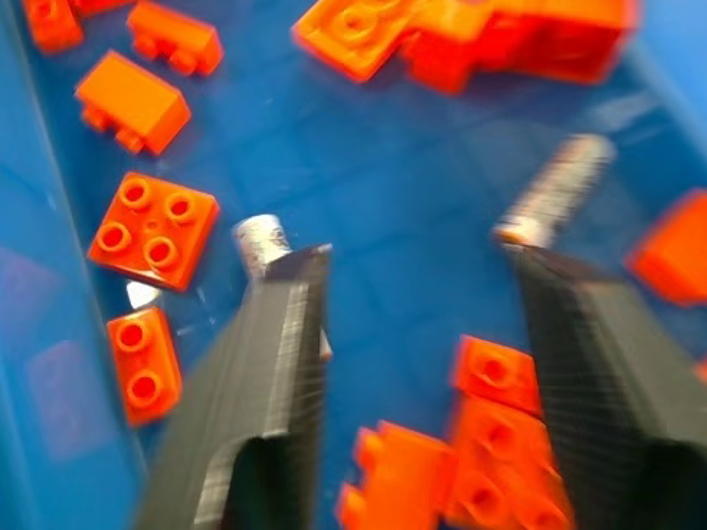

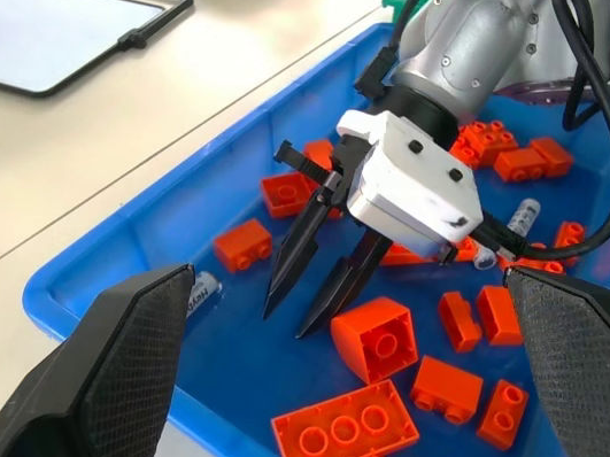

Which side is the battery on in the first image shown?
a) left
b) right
b) right
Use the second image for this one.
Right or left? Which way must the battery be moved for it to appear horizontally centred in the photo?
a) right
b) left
b) left
